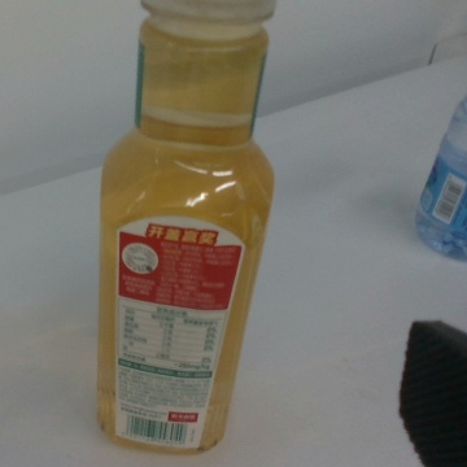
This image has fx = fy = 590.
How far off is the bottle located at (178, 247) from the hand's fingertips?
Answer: 77 mm
